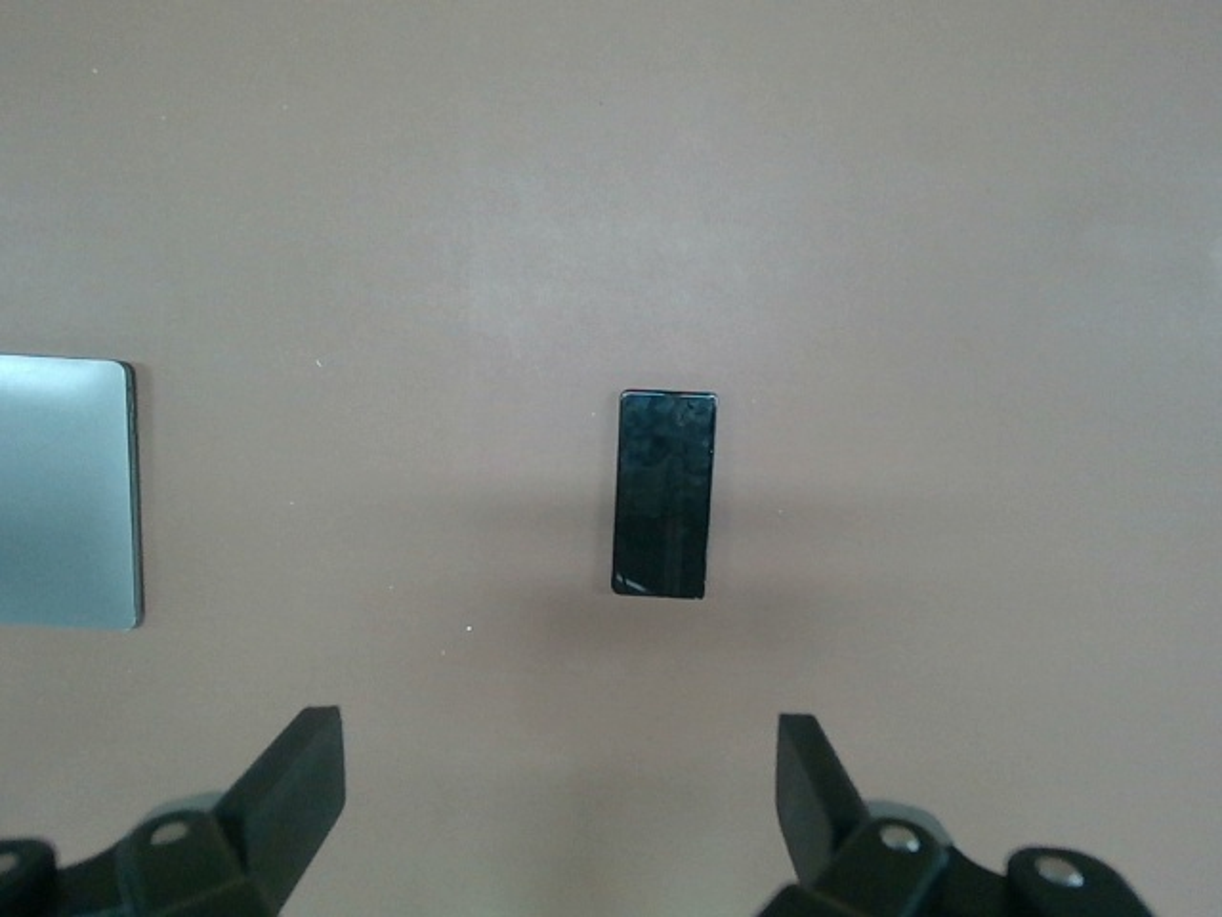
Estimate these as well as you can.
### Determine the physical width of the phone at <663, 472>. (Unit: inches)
~2.7 inches.

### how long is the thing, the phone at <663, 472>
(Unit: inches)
~6.1 inches.

